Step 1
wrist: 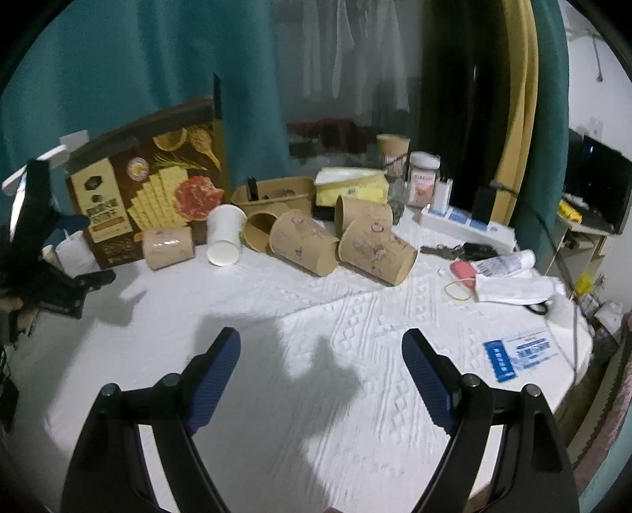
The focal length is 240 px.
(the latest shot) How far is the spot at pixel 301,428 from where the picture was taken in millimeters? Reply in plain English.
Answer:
Around 176 mm.
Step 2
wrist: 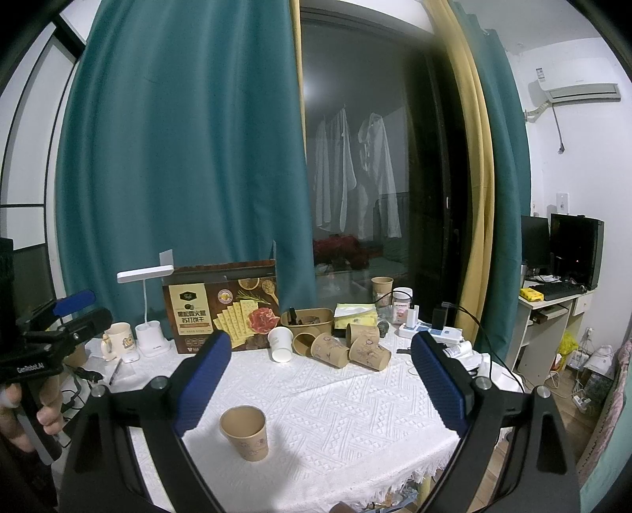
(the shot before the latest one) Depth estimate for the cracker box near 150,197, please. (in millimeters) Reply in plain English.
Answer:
Roughly 338 mm from the viewpoint.
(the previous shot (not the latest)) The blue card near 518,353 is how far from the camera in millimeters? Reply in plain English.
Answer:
Estimated at 199 mm.
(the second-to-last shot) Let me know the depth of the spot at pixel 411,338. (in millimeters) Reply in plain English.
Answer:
102 mm or so.
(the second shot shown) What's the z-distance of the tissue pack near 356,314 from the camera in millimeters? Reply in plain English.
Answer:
Somewhere near 696 mm.
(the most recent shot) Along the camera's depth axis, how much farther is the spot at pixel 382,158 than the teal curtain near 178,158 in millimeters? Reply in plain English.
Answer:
Approximately 615 mm.
